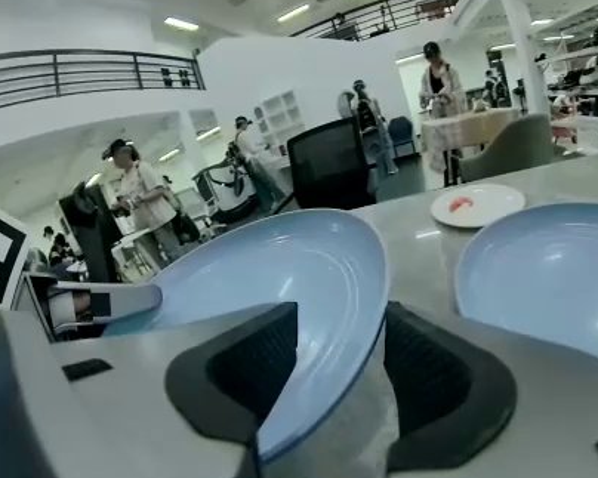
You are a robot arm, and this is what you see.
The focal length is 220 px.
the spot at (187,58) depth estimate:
363 cm
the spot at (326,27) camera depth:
378 cm
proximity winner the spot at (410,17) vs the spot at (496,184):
the spot at (496,184)
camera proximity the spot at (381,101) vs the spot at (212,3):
the spot at (381,101)
